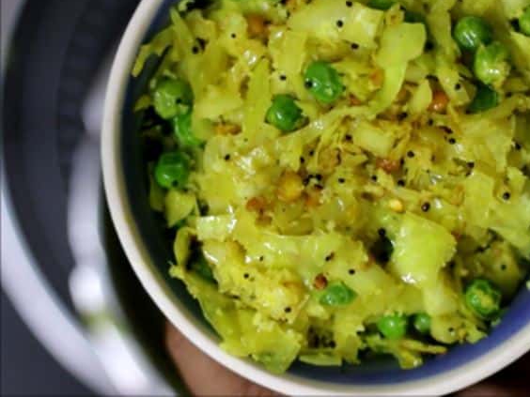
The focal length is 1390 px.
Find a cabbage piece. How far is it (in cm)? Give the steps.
Position in the image: (257, 282)
Edge pixels: (203, 248), (299, 309)
Size in the image = sqrt((299 - 203)**2 + (309 - 248)**2) = 114 px
True size ~ 2.3 cm
Distance from the camera = focal length * true size / size in the image = 1390 * 2.3 / 114 = 28.0 cm
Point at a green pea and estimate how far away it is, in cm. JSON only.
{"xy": [491, 64], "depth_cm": 27.7}
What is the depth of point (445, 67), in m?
0.279
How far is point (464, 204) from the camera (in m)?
0.283
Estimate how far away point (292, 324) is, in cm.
28.8
